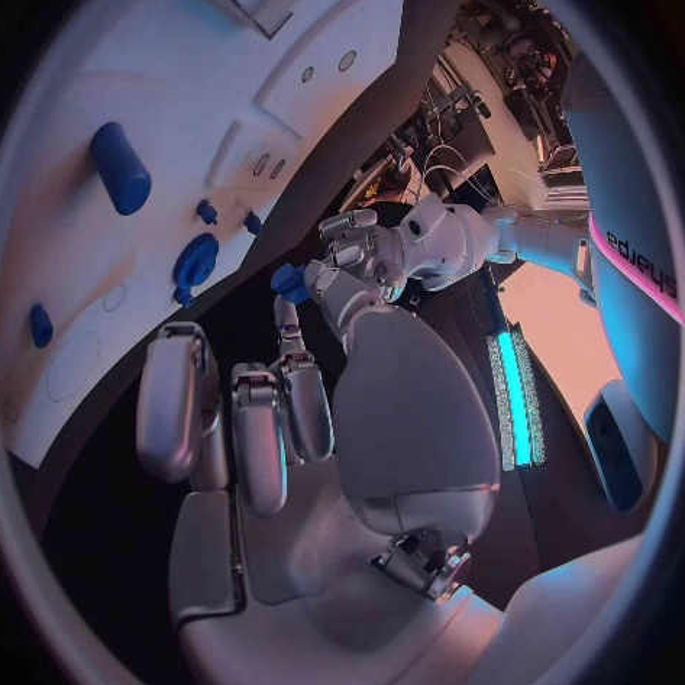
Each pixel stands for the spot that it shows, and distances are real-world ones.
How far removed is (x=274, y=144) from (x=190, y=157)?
91 mm

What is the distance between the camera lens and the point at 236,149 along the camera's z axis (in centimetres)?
11.2

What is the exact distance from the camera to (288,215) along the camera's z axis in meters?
0.38

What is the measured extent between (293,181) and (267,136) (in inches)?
5.99

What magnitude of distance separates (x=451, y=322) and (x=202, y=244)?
2.57 meters

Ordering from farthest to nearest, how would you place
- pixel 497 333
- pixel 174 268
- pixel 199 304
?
pixel 497 333 → pixel 199 304 → pixel 174 268

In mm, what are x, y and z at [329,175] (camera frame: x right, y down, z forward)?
(-28, -315, 396)

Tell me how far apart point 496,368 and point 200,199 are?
2.457 ft

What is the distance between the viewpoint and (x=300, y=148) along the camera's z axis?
19.7 centimetres

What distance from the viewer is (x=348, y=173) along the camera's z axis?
50.7 cm

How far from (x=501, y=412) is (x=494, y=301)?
0.31m

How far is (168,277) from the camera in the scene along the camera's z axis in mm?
150

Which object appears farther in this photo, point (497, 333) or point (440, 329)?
point (440, 329)

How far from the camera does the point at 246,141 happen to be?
114 mm

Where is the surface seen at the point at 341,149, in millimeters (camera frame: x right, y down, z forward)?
(0, -305, 314)

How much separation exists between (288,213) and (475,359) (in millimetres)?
2012

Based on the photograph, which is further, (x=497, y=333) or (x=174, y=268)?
(x=497, y=333)

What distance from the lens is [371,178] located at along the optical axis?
4.527 ft

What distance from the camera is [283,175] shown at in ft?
0.71

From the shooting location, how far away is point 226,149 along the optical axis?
10.6cm

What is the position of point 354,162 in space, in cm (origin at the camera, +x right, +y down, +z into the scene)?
(3.6, -41.0, 46.6)

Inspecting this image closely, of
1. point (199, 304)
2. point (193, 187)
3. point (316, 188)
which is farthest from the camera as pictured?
point (316, 188)

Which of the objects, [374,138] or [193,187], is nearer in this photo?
[193,187]
